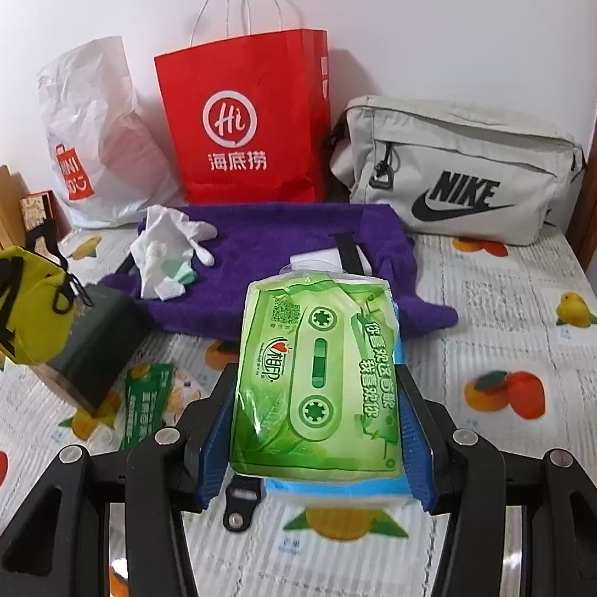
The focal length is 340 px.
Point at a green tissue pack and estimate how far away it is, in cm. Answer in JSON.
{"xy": [316, 398], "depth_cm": 9.7}
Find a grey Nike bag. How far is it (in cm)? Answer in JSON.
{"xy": [457, 168], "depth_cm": 38.6}
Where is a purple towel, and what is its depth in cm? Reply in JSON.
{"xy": [259, 237], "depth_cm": 45.9}
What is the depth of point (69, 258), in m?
0.471
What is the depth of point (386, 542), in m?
0.183
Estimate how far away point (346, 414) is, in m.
0.094
